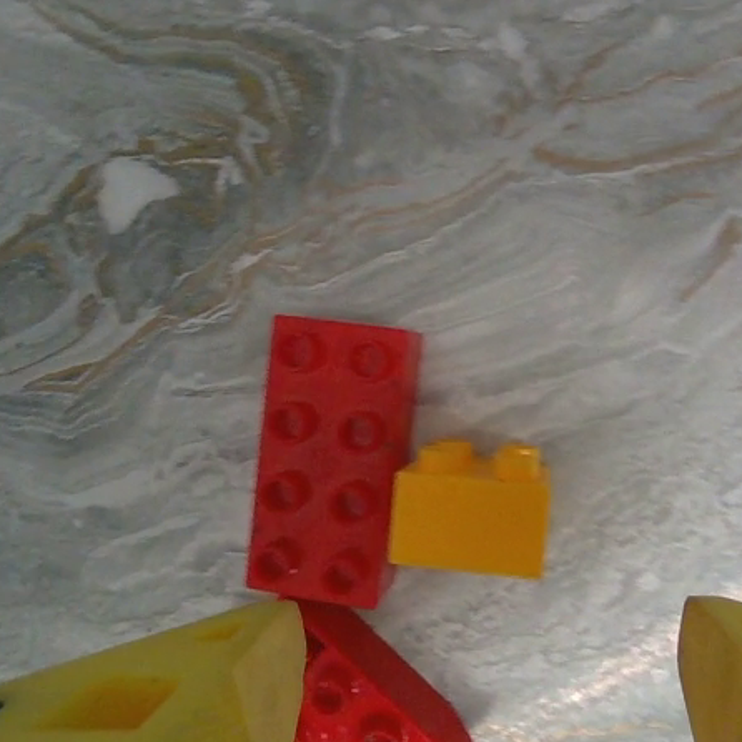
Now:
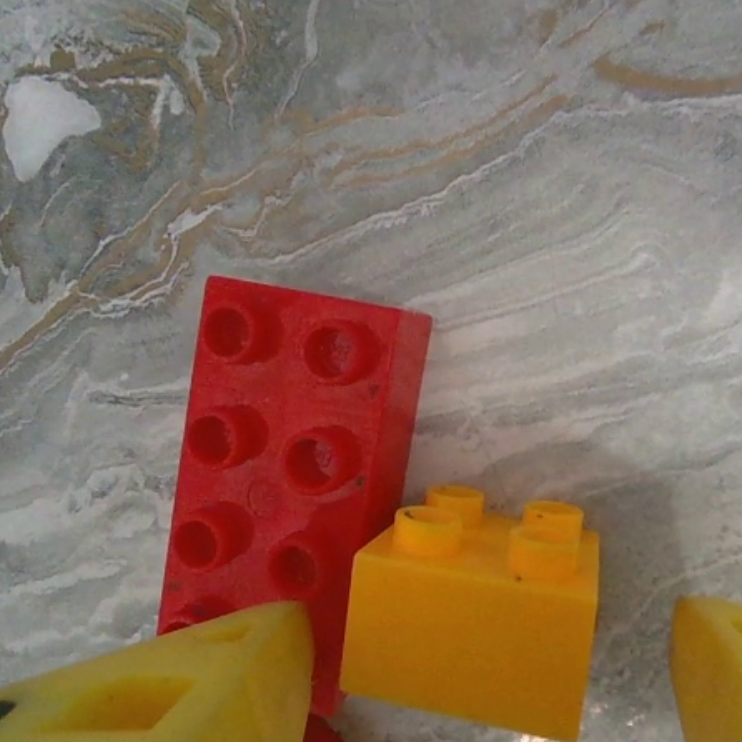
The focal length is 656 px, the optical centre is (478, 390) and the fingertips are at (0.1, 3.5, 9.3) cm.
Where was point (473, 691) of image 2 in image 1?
[476, 554]
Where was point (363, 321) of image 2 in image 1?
[383, 340]
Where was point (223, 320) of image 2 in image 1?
[287, 344]
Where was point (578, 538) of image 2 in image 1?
[536, 461]
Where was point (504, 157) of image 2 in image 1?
[474, 213]
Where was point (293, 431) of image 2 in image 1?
[339, 416]
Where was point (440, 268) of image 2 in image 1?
[432, 289]
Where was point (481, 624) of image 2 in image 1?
[479, 510]
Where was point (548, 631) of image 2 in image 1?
[521, 511]
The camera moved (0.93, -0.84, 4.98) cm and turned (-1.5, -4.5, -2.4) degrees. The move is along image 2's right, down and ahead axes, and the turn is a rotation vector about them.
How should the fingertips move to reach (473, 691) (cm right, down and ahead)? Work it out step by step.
In image 1: (476, 554)
Lens distortion: small
Without the rotation = (476, 554) rotated by (1.5, 4.5, 2.4) degrees = (521, 537)
Parallax in y = 537 - 691 = -154 px
Pixels from centre = 537 - 390 = 147 px
Depth = (focal length * move down - pixels from centre * move ahead) / parallax = (656 * (-0.84) - 147 * 4.98) / (-154) = (-551.04 - 732.06) / (-154) = -1283.1 / (-154) = 8.3 cm
Right of the camera = (x - centre x) * depth / focal length = (473 - 478) * 8.3 / 656 = -0.1 cm
Down from the camera = (y - centre y) * depth / focal length = (691 - 390) * 8.3 / 656 = 3.8 cm
Offset = (right, down, depth) - fingertips = (-0.1, 3.8, 8.3) - (0.1, 3.5, 9.3) = (-0.2, 0.3, -1.0) cm
Between the fingers? yes
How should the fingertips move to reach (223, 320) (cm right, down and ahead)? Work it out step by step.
In image 1: (287, 344)
Lens distortion: small
Without the rotation = (287, 344) rotated by (1.5, 4.5, 2.4) degrees = (344, 321)
Parallax in x = 344 - 223 = 121 px
Pixels from centre = 344 - 478 = -134 px
Depth = (focal length * move right - pixels from centre * move ahead) / parallax = (656 * 0.93 - (-134) * 4.98) / 121 = (610.08 - (-667.32)) / 121 = 1277.4 / 121 = 10.6 cm
Right of the camera = (x - centre x) * depth / focal length = (223 - 478) * 10.6 / 656 = -4.1 cm
Down from the camera = (y - centre y) * depth / focal length = (320 - 390) * 10.6 / 656 = -1.1 cm
Offset = (right, down, depth) - fingertips = (-4.1, -1.1, 10.6) - (0.1, 3.5, 9.3) = (-4.2, -4.6, 1.3) cm
Between the fingers? no
